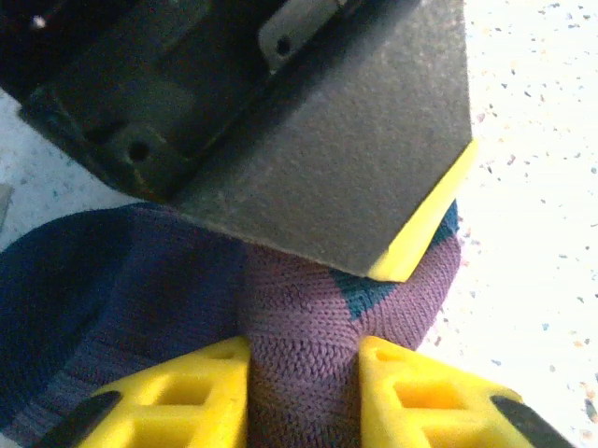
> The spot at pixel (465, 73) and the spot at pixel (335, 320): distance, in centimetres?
5.6
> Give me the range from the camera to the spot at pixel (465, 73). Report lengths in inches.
2.5
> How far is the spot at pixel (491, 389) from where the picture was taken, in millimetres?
64
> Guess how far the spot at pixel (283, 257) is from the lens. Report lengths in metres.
0.088
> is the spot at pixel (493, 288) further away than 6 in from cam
no
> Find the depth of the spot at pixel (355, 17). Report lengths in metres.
0.051
